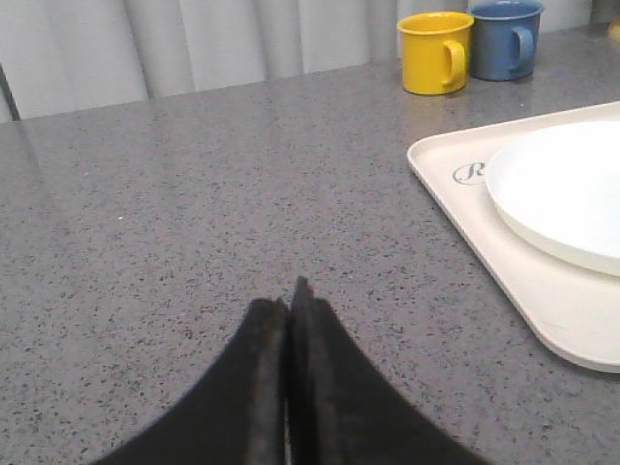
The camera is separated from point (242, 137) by fifty-nine centimetres.
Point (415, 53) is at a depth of sixty-two centimetres.
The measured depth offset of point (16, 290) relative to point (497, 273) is five centimetres.
